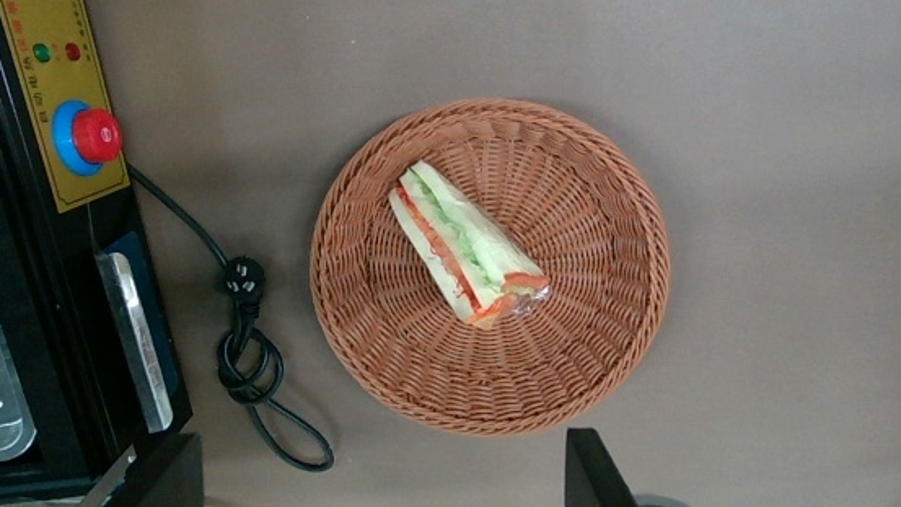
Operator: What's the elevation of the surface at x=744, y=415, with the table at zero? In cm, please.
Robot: 0.0 cm
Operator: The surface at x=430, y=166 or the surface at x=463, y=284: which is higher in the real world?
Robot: the surface at x=463, y=284
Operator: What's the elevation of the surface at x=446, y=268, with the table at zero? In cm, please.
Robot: 8.1 cm
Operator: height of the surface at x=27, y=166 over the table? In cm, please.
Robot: 14.5 cm
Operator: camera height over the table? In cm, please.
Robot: 54.8 cm
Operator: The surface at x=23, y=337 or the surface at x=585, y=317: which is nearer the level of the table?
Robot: the surface at x=585, y=317
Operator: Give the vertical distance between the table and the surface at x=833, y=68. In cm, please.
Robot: 0.0 cm
